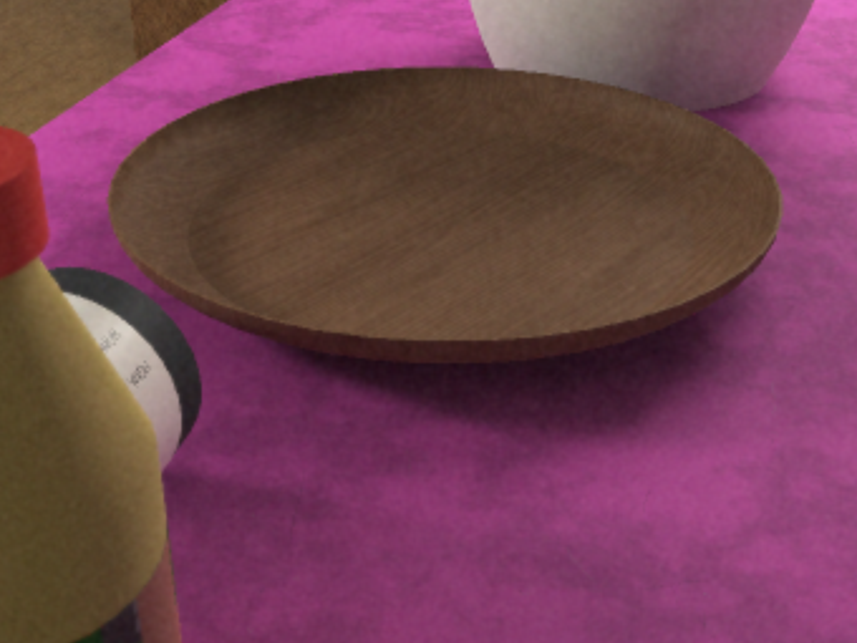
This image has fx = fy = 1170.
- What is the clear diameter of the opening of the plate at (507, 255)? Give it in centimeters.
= 28
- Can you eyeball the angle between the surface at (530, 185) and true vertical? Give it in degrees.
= 90
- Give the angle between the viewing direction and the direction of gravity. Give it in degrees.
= 59
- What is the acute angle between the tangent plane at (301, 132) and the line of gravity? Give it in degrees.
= 68
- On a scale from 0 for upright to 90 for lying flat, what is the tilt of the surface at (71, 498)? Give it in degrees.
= 22
